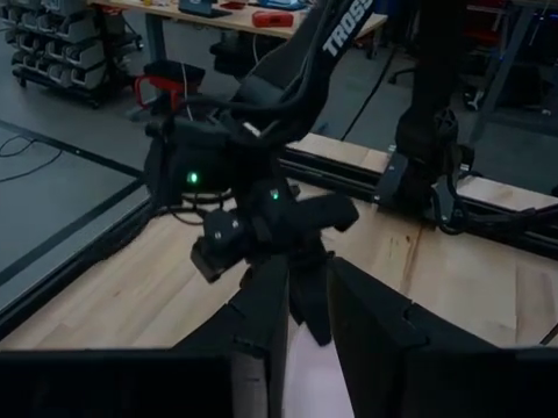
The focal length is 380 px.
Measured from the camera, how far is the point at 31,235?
178.9 cm

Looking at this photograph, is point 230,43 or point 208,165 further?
point 230,43

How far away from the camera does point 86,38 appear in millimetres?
2744

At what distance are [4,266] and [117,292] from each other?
1.52 metres

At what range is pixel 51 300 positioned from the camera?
18.19 inches

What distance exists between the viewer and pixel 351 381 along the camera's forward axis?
0.273 feet

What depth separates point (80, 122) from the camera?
9.138ft

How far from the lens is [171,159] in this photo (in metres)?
0.32

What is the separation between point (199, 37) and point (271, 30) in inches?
70.88

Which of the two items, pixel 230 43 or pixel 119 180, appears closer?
pixel 119 180

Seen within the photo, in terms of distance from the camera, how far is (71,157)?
2.38m

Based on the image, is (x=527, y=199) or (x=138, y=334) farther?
(x=527, y=199)

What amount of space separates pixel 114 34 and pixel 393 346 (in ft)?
11.28

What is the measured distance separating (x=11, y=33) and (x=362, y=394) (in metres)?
3.87

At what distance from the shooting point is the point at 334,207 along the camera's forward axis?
0.29 m

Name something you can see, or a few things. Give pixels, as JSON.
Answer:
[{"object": "pale pink strip", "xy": [308, 370]}]

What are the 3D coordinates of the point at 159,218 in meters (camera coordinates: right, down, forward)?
(-0.190, 0.016, 0.596)

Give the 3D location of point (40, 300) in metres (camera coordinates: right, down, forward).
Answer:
(-0.293, 0.112, 0.452)
